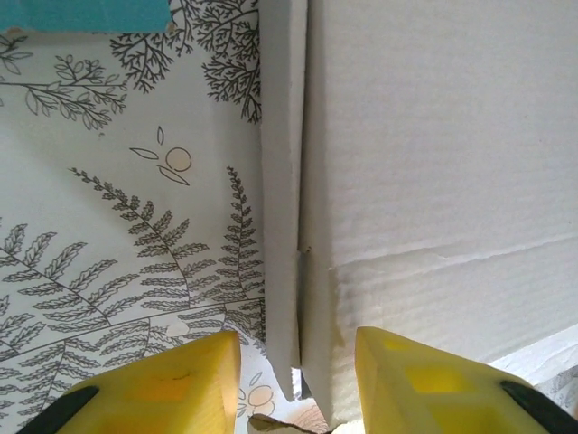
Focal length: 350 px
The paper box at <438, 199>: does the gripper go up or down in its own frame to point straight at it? Shift up.
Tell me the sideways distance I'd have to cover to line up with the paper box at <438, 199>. 1.9 inches right or so.
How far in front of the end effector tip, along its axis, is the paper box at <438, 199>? Roughly 1.7 inches ahead of the tips.
